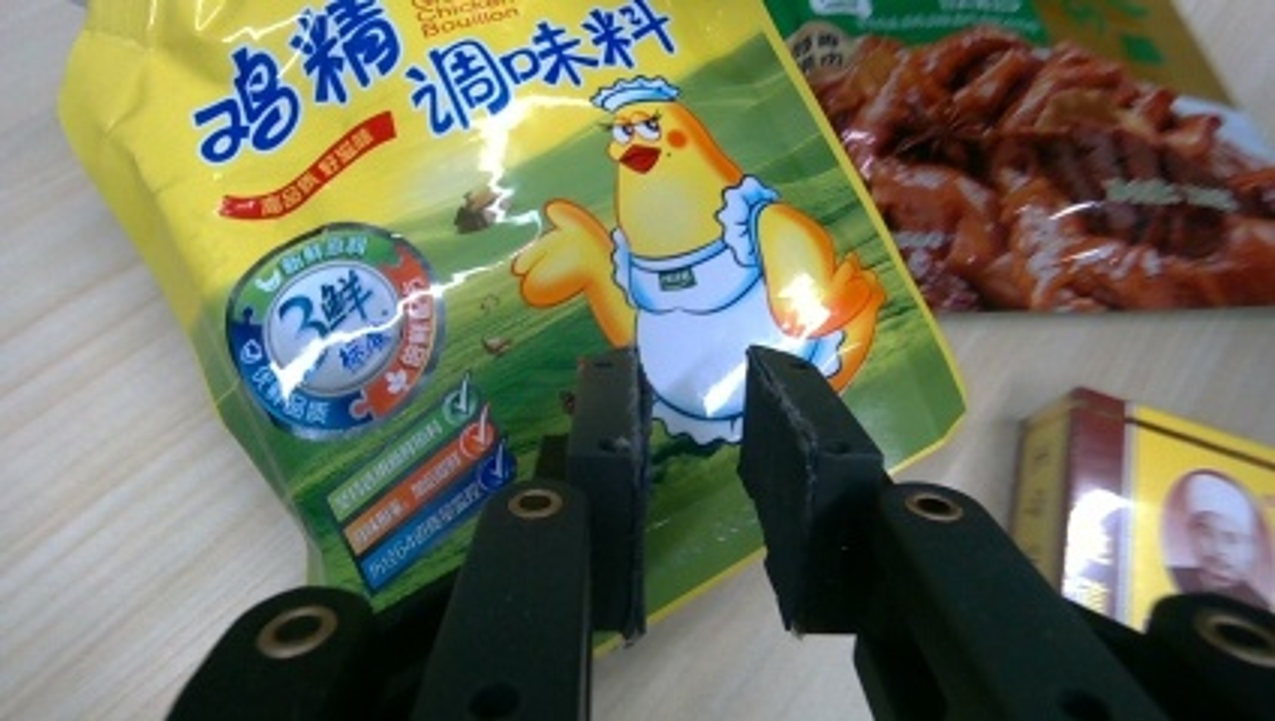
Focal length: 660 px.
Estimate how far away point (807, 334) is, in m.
0.13
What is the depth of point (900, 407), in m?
0.13
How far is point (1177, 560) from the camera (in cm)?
12.7
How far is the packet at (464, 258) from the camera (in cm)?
14.0
